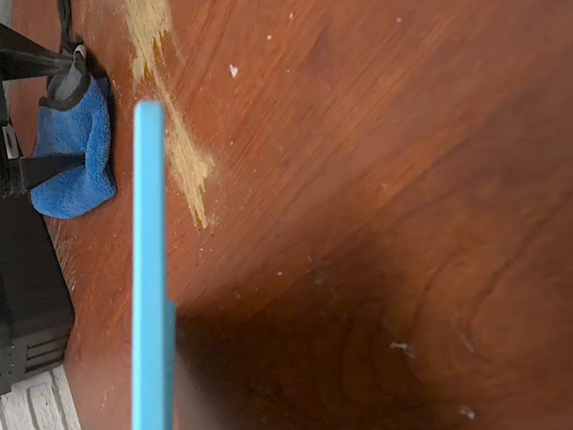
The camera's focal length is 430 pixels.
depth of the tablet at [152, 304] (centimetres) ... 6.5
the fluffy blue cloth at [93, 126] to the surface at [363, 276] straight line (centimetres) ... 24.6
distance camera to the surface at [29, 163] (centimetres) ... 31.3
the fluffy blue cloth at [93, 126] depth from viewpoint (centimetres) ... 32.8
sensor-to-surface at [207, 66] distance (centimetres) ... 24.5
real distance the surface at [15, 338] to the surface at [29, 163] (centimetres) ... 24.2
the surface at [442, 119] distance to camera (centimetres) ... 16.2
